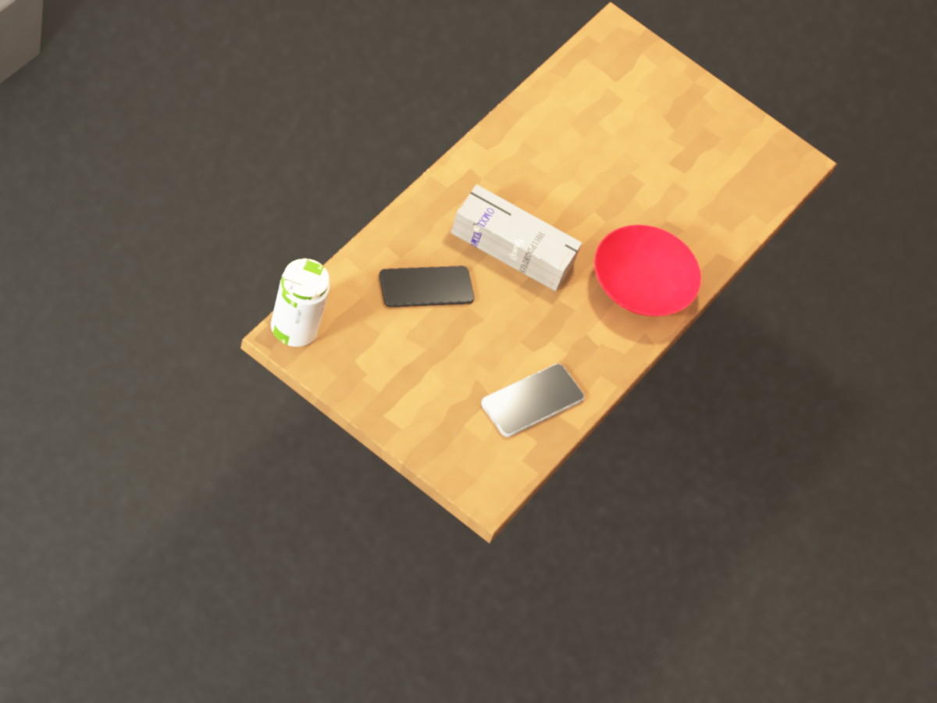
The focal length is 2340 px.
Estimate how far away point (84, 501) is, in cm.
417.0
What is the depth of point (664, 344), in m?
3.807
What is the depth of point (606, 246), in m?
3.849
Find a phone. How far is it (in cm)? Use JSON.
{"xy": [426, 286], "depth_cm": 376.7}
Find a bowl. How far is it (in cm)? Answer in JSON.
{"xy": [647, 270], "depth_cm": 387.7}
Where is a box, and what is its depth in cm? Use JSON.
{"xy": [515, 237], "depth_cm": 379.1}
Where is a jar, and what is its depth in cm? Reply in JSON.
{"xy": [301, 302], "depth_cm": 356.0}
